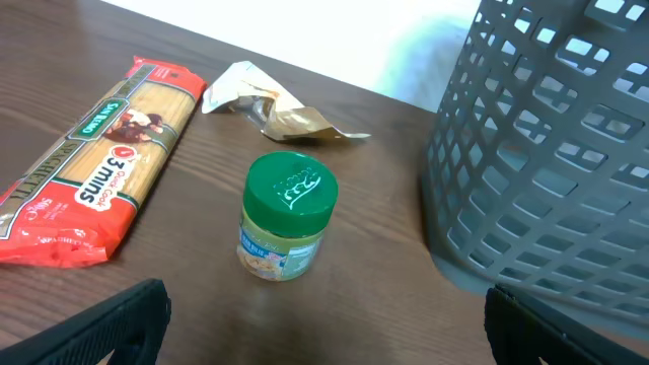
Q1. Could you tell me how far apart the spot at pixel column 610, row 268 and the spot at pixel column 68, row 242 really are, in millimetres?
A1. 387

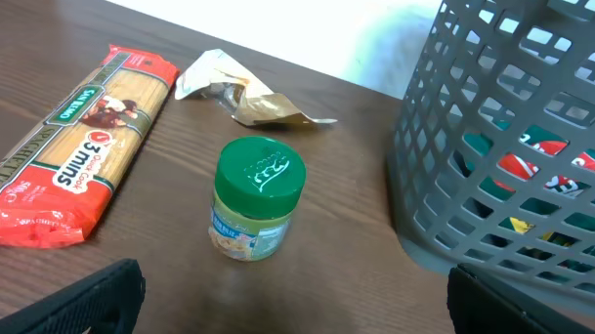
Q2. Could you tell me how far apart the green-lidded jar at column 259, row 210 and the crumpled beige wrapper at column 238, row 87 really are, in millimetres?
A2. 234

